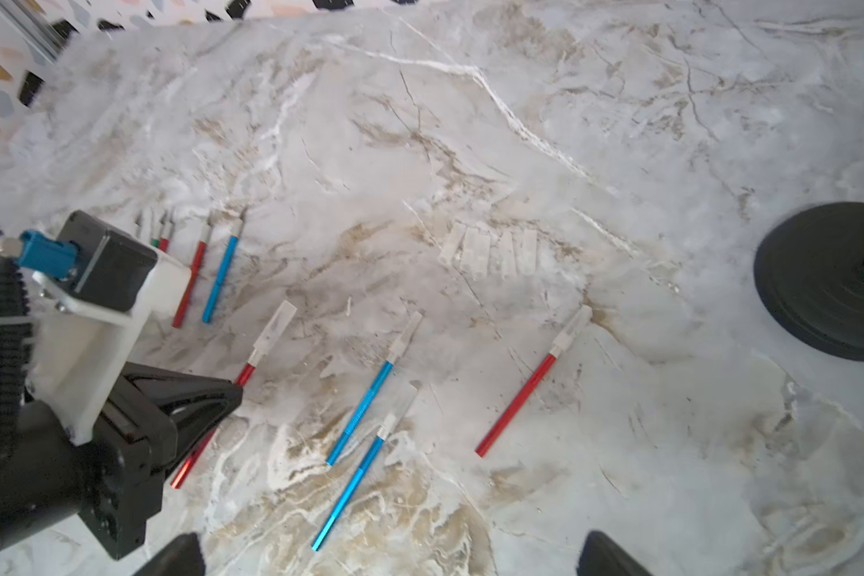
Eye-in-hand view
If you read the photo like a line of English text, does the translucent whitish cap seen at <286, 311> come before or after the middle? Format: JSON
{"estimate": "before"}

Measured horizontally, which side edge of the photo is a shorter distance from the translucent whitish cap seen at <286, 311>: left or right? Format: JSON
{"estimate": "left"}

